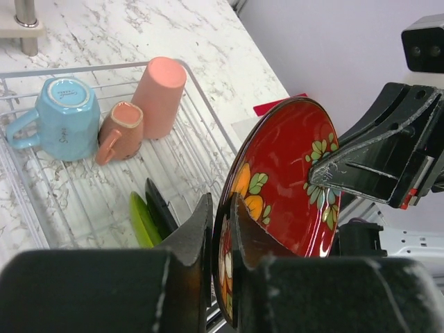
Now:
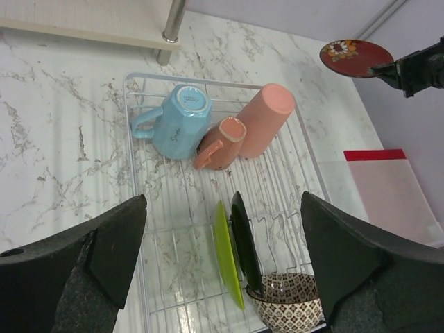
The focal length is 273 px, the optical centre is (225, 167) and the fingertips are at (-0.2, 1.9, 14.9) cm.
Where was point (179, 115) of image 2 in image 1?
[58, 114]
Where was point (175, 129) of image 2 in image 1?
[60, 130]
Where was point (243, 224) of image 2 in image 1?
[157, 210]
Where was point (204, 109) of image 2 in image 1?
[86, 102]
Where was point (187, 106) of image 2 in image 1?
[65, 102]
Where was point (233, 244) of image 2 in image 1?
[153, 231]
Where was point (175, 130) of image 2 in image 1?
[61, 130]
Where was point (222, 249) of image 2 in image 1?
[142, 240]
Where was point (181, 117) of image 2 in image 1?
[61, 116]
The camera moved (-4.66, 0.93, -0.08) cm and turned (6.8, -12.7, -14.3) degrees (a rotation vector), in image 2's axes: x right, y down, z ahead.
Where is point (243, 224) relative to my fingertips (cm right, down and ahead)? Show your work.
Same point in image 1: (157, 210)
Lens distortion: small
Without the rotation = (157, 210) rotated by (-6.8, 12.7, 14.3) degrees = (205, 231)
Shift in x = 205 - 243 = -38 px
Pixels from centre = 205 - 225 = -20 px
Depth = (focal length * move right - pixels from centre * move ahead) / shift = (273 * (-4.66) - (-20) * (-0.08)) / (-38) = (-1272.18 - 1.6) / (-38) = -1273.78 / (-38) = 33.5 cm
Right of the camera = (x - centre x) * depth / focal length = (243 - 225) * 33.5 / 273 = 2.2 cm
Down from the camera = (y - centre y) * depth / focal length = (224 - 167) * 33.5 / 273 = 7.0 cm
From the fingertips = (right, down, depth) - fingertips = (2.2, 7.0, 33.5) - (-0.2, 1.9, 14.9) = (2.4, 5.1, 18.6) cm
Between the fingers? no
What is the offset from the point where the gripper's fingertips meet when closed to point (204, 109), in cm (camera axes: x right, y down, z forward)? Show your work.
Same point in image 1: (86, 102)
Lens distortion: small
Without the rotation = (86, 102) rotated by (-6.8, 12.7, 14.3) degrees = (171, 117)
Shift in x = 171 - 204 = -33 px
Pixels from centre = 171 - 225 = -54 px
Depth = (focal length * move right - pixels from centre * move ahead) / shift = (273 * (-4.66) - (-54) * (-0.08)) / (-33) = (-1272.18 - 4.32) / (-33) = -1276.5 / (-33) = 38.7 cm
Right of the camera ≈ -3.1 cm
Down from the camera ≈ -8.1 cm
From the fingertips = (right, down, depth) - fingertips = (-3.1, -8.1, 38.7) - (-0.2, 1.9, 14.9) = (-2.9, -10.0, 23.8) cm
Between the fingers? no
